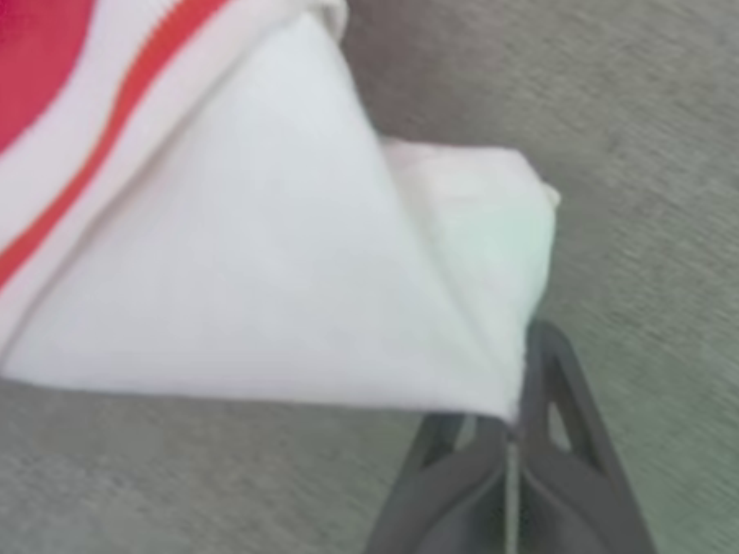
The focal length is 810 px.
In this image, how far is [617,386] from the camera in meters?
0.13

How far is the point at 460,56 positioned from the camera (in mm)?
147

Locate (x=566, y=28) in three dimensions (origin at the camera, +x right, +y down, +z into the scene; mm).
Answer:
(36, -46, 145)

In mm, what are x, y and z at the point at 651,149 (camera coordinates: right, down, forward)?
(50, -23, 139)

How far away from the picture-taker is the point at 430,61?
14.8 centimetres

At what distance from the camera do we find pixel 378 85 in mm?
149

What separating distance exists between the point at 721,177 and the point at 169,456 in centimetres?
10.7

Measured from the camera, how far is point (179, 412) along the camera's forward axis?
0.483 feet

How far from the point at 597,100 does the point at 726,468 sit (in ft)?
0.22

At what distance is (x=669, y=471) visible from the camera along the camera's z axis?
131 mm

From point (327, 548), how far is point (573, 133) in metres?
0.08

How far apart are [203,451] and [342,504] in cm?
2.5

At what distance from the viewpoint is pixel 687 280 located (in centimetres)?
13.5

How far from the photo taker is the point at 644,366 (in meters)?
0.13

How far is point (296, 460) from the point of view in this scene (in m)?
0.14

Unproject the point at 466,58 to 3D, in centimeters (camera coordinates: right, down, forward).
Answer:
(1.8, -4.0, 14.7)
